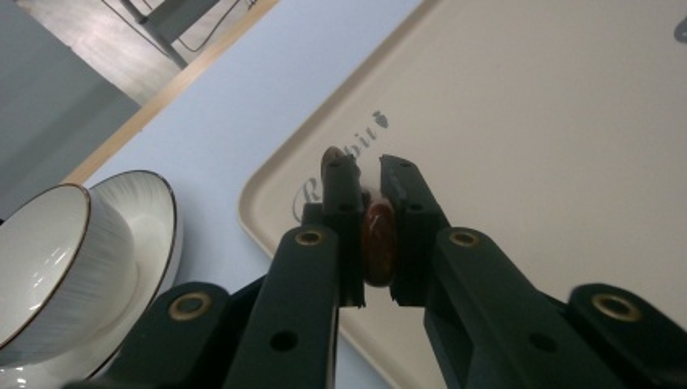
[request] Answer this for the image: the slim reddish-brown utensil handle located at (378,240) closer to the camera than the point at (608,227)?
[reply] Yes
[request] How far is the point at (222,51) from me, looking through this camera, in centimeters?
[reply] Close to 49.0 centimeters.
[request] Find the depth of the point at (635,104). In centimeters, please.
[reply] That's 19.2 centimeters.
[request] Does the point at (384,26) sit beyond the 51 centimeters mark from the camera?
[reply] No
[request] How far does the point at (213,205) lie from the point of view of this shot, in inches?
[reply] Around 11.4 inches.
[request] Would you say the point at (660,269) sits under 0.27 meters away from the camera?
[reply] Yes
